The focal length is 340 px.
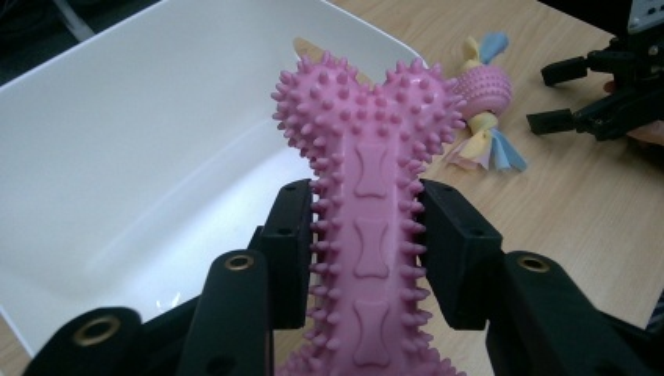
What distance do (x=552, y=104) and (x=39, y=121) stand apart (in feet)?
1.519

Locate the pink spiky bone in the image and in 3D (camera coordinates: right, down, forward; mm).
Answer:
[368,195], at (9, 2, 84)

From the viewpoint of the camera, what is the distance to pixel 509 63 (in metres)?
0.412

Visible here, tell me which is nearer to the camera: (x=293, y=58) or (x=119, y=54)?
(x=119, y=54)

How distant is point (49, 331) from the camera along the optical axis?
0.663 feet

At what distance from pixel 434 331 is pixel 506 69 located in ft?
1.048

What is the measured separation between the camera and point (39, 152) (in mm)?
213

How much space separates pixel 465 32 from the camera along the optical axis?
1.440 feet

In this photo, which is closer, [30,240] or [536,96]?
[30,240]

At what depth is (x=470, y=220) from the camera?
78 mm

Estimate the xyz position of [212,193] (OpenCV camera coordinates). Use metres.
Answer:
(-0.111, 0.005, 0.314)

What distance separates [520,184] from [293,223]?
12.48 inches

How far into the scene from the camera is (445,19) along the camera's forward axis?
0.452 m

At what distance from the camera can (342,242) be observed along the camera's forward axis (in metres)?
0.081

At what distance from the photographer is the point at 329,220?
0.084m

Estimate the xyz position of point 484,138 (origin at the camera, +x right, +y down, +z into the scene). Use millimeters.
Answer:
(147, -48, 327)

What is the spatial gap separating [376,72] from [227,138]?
0.560ft

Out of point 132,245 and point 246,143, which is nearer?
point 132,245
